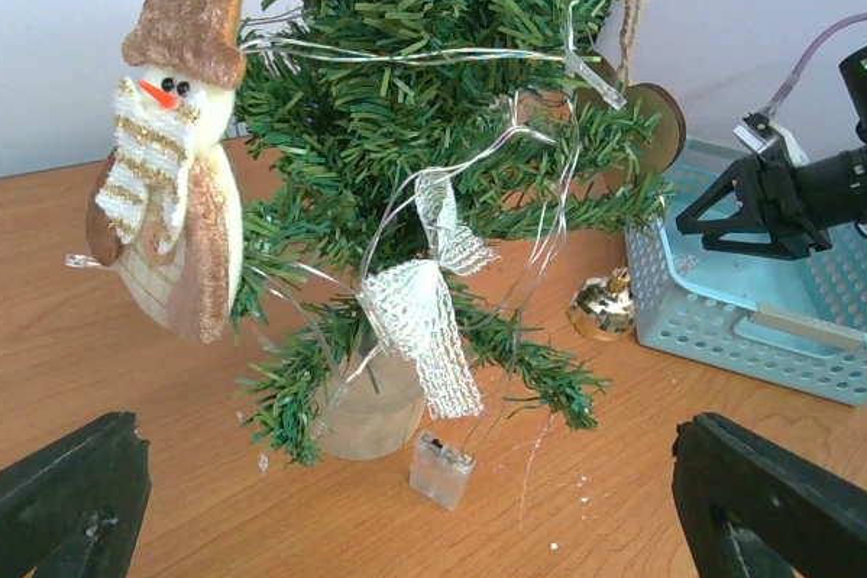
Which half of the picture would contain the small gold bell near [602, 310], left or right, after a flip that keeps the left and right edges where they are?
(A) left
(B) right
B
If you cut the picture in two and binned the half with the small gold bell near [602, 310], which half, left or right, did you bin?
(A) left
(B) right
B
